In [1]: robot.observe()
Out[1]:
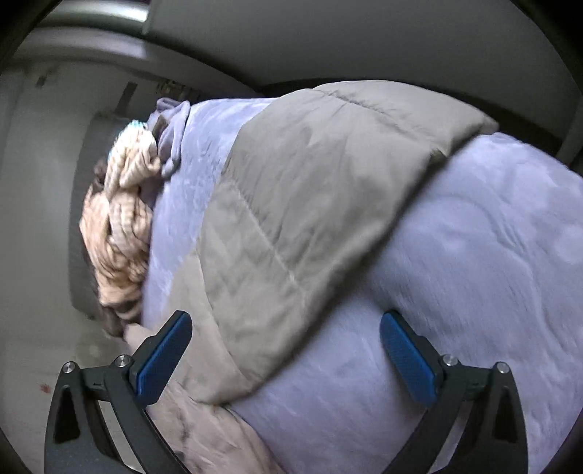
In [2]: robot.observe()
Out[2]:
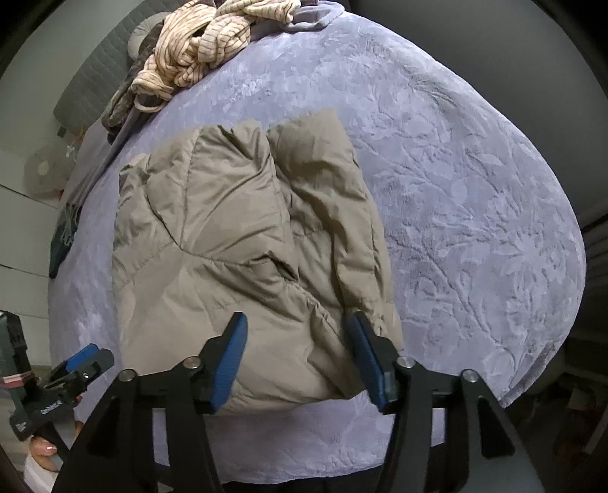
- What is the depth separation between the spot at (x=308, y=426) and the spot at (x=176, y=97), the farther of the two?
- Around 13.2 in
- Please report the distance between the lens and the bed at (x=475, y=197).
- Around 6.9 in
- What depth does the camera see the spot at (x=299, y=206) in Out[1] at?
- Around 4.3 in
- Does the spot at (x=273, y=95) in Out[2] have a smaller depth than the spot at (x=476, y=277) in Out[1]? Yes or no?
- No
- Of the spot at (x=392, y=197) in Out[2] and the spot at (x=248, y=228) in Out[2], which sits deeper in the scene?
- The spot at (x=392, y=197) in Out[2]
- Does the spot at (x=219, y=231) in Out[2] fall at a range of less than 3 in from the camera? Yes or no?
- No
